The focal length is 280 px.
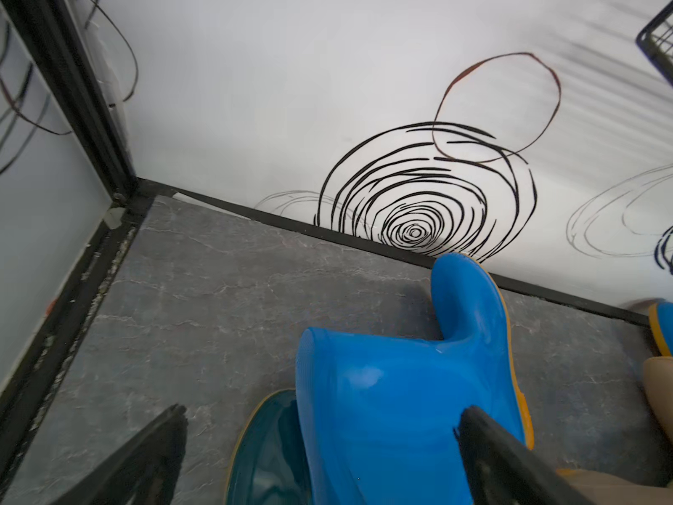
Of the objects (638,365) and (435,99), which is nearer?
(435,99)

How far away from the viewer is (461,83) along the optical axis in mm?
282

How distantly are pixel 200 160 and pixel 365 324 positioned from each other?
303mm

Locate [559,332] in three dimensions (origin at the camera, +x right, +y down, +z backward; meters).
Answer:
(0.369, 0.124, -0.484)

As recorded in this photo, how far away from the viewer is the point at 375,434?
221mm

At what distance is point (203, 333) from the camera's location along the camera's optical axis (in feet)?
1.021

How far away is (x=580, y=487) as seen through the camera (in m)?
0.301

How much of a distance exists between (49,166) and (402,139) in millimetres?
378

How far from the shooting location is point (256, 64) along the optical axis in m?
0.280

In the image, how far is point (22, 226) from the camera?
259 millimetres

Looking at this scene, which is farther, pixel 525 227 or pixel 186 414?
pixel 525 227

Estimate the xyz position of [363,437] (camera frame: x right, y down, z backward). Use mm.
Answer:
(20, 133, -217)

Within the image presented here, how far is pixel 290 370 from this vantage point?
1.064ft

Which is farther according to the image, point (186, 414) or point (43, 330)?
point (43, 330)

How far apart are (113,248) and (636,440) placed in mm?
777

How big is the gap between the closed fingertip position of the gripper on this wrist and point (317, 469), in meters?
0.142

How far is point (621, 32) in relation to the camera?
24.0cm

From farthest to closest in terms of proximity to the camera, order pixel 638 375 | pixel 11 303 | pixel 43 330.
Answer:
1. pixel 638 375
2. pixel 43 330
3. pixel 11 303

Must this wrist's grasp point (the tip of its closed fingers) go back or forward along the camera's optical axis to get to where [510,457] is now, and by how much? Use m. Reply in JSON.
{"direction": "back", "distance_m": 0.023}

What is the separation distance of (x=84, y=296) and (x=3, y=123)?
0.564 ft

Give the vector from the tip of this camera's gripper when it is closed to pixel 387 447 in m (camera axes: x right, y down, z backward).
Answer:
(0.043, 0.090, -0.124)

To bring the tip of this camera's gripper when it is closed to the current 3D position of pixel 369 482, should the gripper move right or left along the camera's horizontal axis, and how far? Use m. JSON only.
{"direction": "right", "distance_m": 0.028}

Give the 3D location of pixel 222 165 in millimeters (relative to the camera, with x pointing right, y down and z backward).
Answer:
(-155, -111, -378)

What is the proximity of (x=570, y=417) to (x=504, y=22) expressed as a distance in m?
0.479

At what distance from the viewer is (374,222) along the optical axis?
0.448m

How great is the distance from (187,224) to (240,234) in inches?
2.67

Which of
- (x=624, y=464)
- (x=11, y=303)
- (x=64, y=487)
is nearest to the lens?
(x=64, y=487)
